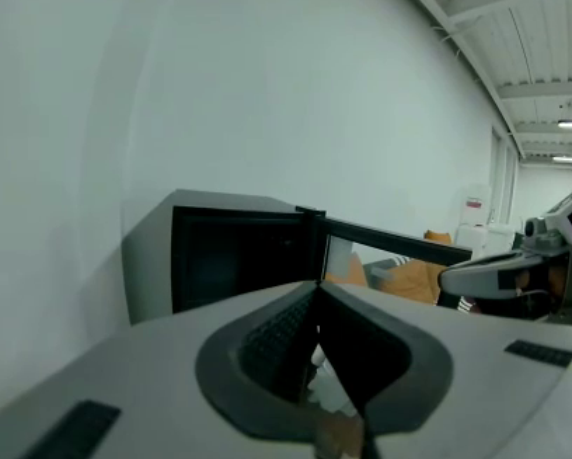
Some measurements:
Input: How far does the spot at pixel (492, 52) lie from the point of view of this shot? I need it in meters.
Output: About 1.132 meters from the camera.
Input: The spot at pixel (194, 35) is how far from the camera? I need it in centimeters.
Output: 55.8 centimeters.
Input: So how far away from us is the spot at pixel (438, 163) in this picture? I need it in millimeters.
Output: I'd say 1472 millimeters.
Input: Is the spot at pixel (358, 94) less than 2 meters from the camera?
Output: yes
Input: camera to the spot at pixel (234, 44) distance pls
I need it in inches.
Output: Looks like 24.7 inches.
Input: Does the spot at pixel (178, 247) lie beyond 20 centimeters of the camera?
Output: yes
